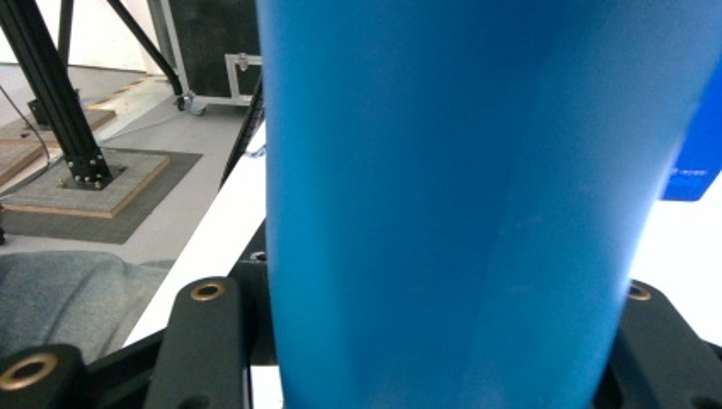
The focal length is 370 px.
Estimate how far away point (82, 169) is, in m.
1.349
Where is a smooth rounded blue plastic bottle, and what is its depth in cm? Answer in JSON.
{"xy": [477, 120], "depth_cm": 3.9}
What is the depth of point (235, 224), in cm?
25.8
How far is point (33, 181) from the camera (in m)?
1.406
